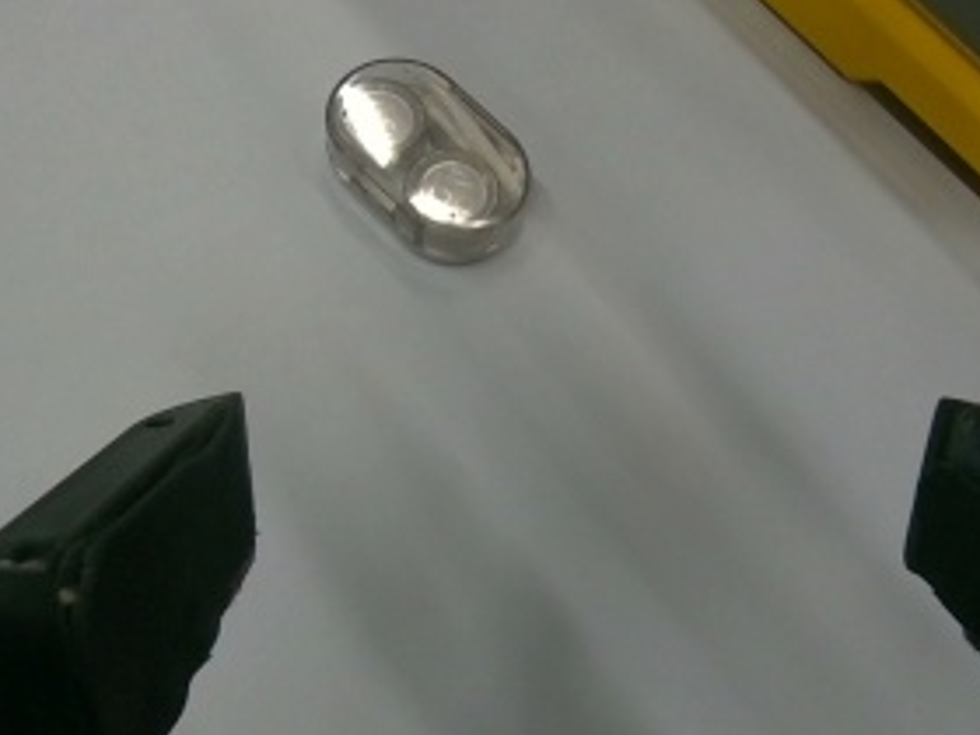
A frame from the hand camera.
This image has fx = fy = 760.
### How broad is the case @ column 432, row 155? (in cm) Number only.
4.3

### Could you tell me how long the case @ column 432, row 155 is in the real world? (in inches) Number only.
2.6

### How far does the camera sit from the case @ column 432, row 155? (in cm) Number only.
20.8

